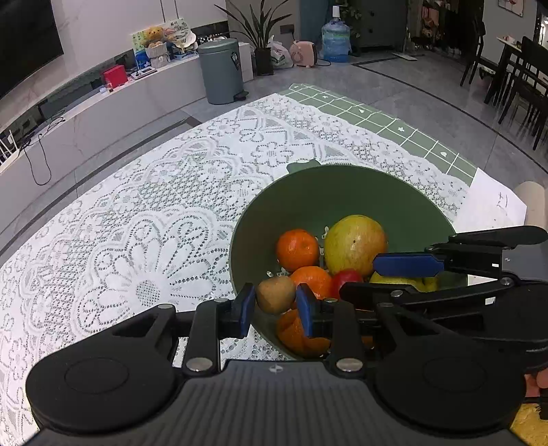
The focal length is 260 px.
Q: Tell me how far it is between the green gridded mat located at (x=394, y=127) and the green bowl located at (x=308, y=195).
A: 32.4 centimetres
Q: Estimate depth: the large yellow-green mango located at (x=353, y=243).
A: 21.9 centimetres
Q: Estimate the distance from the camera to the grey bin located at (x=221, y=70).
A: 128.1 centimetres
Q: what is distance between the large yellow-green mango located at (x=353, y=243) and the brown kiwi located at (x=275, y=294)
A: 10.2 centimetres
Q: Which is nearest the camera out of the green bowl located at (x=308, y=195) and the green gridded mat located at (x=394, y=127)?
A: The green bowl
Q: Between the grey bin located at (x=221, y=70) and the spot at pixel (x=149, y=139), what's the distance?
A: 58.3 centimetres
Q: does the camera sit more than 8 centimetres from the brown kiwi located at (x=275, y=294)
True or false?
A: True
